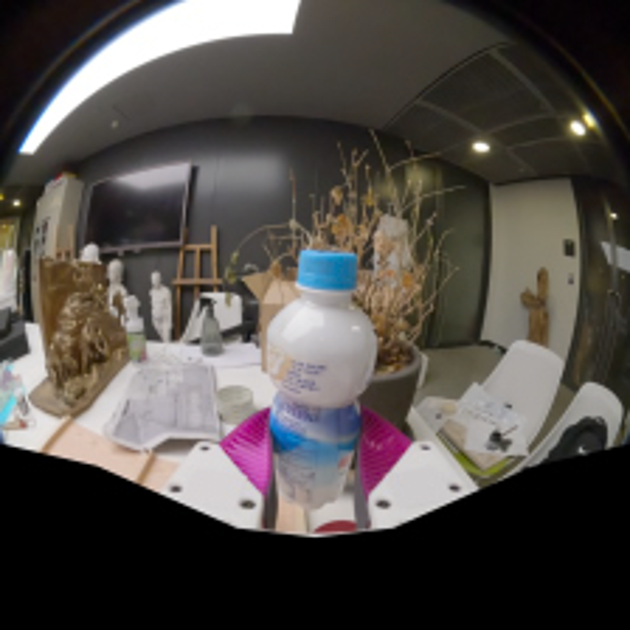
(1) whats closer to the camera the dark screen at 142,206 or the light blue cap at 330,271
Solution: the light blue cap
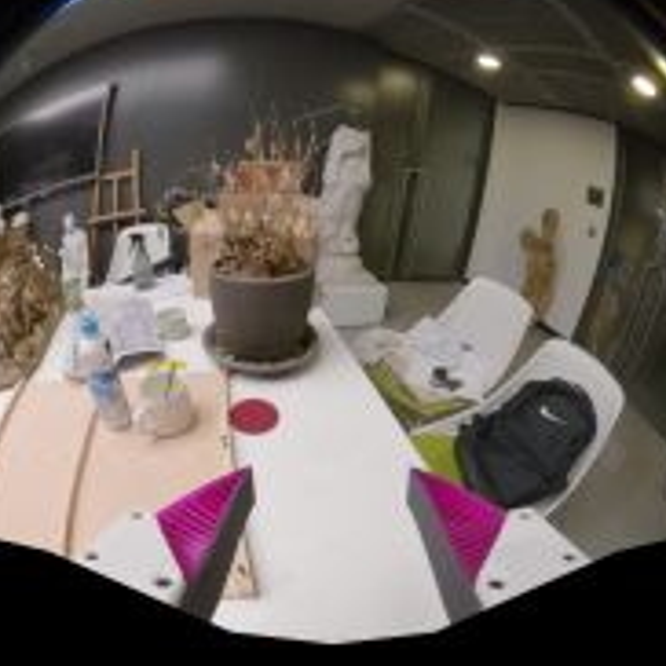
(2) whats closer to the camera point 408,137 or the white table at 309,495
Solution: the white table at 309,495
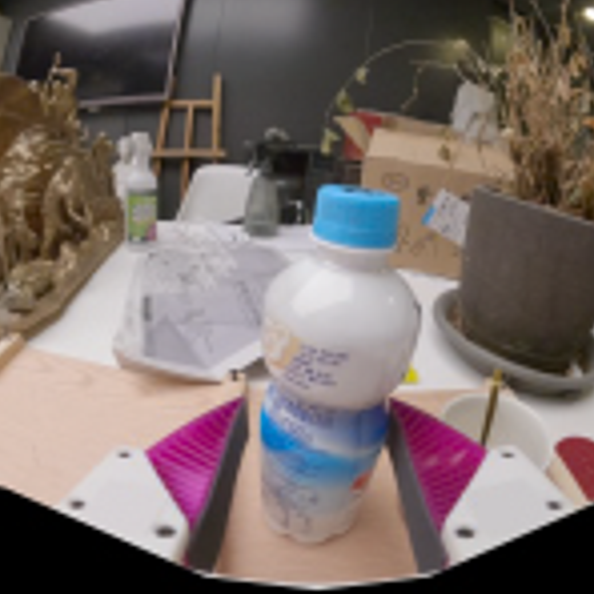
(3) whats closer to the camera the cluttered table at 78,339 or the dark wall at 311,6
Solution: the cluttered table
